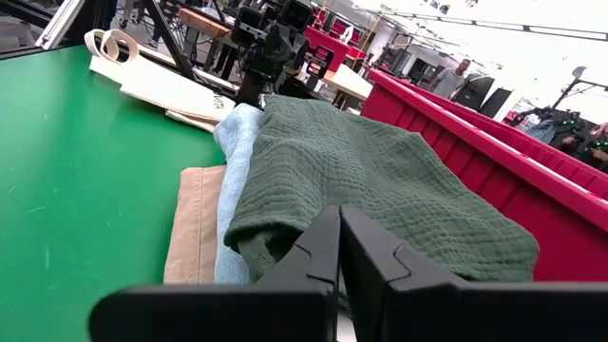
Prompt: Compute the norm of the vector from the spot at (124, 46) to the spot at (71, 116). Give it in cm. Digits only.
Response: 34.0

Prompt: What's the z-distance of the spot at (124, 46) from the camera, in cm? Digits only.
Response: 65.9

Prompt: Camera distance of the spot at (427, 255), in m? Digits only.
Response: 0.181

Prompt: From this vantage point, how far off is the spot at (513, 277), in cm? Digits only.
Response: 18.2

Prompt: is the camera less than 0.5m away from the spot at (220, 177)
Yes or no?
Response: yes

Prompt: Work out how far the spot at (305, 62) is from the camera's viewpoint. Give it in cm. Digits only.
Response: 58.0

